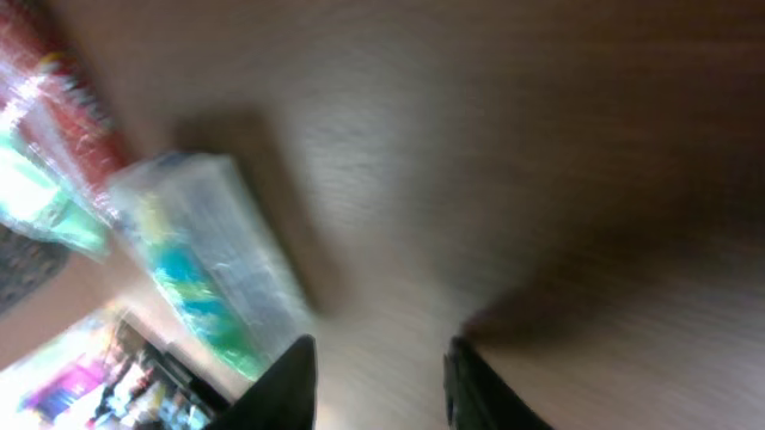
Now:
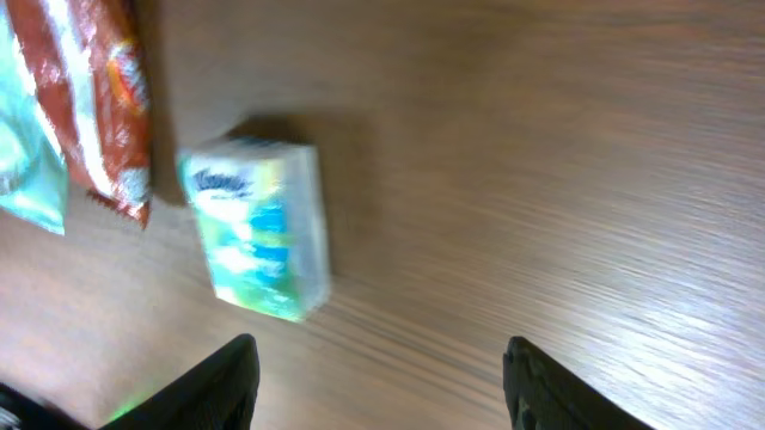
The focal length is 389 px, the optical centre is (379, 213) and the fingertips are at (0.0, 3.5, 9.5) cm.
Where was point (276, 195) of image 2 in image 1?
[168, 237]
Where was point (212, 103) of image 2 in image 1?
[152, 111]
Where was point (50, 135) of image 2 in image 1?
[58, 166]
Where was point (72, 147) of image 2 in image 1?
[71, 176]
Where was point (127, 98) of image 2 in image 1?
[84, 122]
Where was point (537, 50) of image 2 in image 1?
out of view
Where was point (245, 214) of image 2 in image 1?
[154, 261]
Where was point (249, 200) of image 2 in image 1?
[148, 242]
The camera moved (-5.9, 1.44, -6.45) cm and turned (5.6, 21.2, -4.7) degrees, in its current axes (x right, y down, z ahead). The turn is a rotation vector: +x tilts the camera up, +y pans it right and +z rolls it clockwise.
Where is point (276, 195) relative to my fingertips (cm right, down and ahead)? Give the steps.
Same point in image 1: (168, 237)
Lens distortion: small
Corrected for the turn = (168, 237) rotated by (-5.6, -21.2, 4.7) degrees = (-88, 260)
Shift in x = -88 − 276 = -364 px
Pixels from centre = -88 − 379 = -467 px
Depth = (focal length × move right − pixels from centre × move ahead) / shift = (389 × (-5.9) − (-467) × (-6.45)) / (-364) = (-2295.1 − 3012.15) / (-364) = -5307.25 / (-364) = 14.6 cm
Right of the camera = (x − centre x) × depth / focal length = (276 − 379) × 14.6 / 389 = -3.9 cm
Down from the camera = (y − centre y) × depth / focal length = (195 − 213) × 14.6 / 389 = -0.7 cm
Offset = (right, down, depth) − fingertips = (-3.9, -0.7, 14.6) − (0.0, 3.5, 9.5) = (-3.9, -4.2, 5.1) cm
Between the fingers? no
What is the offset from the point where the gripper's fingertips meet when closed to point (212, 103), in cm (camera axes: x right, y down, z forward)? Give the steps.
Same point in image 1: (152, 111)
Lens distortion: small
Corrected for the turn = (152, 111) rotated by (-5.6, -21.2, 4.7) degrees = (-84, 90)
Shift in x = -84 − 212 = -296 px
Pixels from centre = -84 − 379 = -463 px
Depth = (focal length × move right − pixels from centre × move ahead) / shift = (389 × (-5.9) − (-463) × (-6.45)) / (-296) = (-2295.1 − 2986.35) / (-296) = -5281.45 / (-296) = 17.8 cm
Right of the camera = (x − centre x) × depth / focal length = (212 − 379) × 17.8 / 389 = -7.6 cm
Down from the camera = (y − centre y) × depth / focal length = (103 − 213) × 17.8 / 389 = -5.0 cm
Offset = (right, down, depth) − fingertips = (-7.6, -5.0, 17.8) − (0.0, 3.5, 9.5) = (-7.6, -8.5, 8.3) cm
Between the fingers? no
